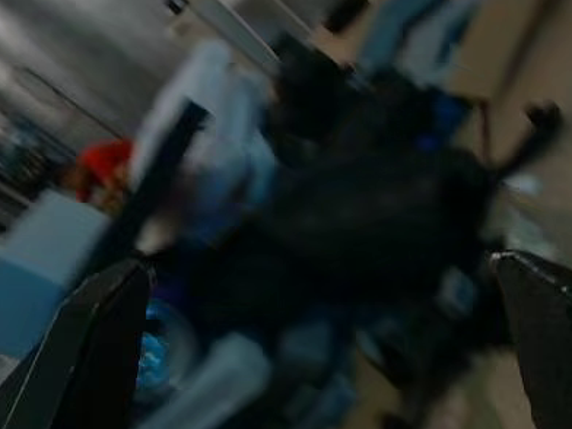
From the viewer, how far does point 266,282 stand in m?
0.334

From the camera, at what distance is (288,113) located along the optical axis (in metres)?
0.501

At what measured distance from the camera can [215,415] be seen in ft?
0.998

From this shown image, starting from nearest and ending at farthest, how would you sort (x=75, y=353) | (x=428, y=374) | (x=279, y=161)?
(x=75, y=353)
(x=428, y=374)
(x=279, y=161)

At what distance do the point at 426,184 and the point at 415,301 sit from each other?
61 millimetres

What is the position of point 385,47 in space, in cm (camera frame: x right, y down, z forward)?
(8.5, -14.1, 49.6)

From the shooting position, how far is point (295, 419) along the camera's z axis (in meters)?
0.324

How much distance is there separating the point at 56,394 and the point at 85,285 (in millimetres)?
25

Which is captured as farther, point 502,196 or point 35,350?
point 502,196

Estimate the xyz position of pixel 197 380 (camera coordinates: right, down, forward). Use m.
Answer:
(-0.044, 0.083, 0.303)

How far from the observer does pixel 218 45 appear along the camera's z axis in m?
0.502

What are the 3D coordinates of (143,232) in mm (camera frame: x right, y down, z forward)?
(-81, 10, 340)

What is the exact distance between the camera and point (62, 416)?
0.070 m

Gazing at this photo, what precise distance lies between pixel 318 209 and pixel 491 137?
114 mm

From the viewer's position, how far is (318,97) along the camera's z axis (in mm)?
498

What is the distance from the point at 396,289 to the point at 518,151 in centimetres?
10.1

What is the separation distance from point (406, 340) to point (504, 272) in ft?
0.647

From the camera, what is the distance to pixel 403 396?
296 mm

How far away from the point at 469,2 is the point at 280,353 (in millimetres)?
310

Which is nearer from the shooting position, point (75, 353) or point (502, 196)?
point (75, 353)

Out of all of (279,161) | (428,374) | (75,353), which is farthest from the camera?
(279,161)

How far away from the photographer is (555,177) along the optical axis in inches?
11.56

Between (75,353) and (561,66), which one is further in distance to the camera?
(561,66)
